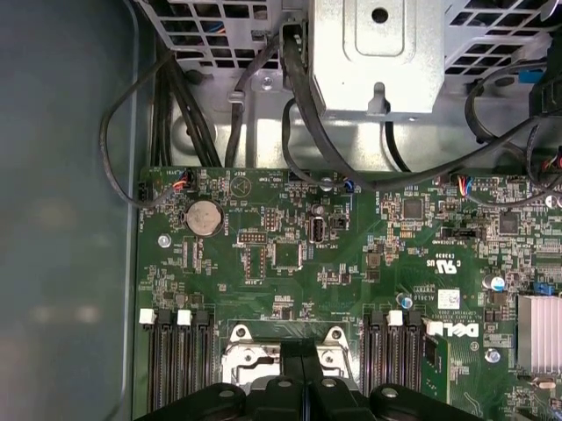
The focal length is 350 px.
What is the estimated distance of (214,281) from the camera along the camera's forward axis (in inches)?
8.06

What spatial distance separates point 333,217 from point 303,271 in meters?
0.036

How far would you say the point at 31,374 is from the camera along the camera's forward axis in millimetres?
122

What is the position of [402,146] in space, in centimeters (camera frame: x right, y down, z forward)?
(7.8, -4.3, 22.0)

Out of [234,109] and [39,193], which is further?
[234,109]

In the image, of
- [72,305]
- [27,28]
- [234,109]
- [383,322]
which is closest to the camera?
[27,28]

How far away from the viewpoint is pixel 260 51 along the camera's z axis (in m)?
0.192

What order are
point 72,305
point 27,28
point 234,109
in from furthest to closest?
1. point 234,109
2. point 72,305
3. point 27,28

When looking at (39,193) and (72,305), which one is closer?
(39,193)

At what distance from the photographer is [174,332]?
0.653ft

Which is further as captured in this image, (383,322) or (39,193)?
(383,322)

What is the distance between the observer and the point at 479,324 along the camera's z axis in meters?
0.204

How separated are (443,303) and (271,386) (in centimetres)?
14.1

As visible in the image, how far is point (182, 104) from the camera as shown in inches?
8.43

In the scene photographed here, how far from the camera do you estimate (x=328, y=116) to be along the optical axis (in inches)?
5.24

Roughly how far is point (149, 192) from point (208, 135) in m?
0.050

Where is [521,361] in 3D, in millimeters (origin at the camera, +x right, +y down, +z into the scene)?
(140, 86, 200)

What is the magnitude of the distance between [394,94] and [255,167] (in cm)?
11.2

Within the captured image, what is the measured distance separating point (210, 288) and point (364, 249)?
9.4 centimetres

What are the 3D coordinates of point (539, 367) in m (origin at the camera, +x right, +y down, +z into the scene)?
(0.147, 0.086, 0.195)

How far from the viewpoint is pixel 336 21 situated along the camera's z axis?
126mm

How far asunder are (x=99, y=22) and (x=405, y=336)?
0.746ft

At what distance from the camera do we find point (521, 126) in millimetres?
187
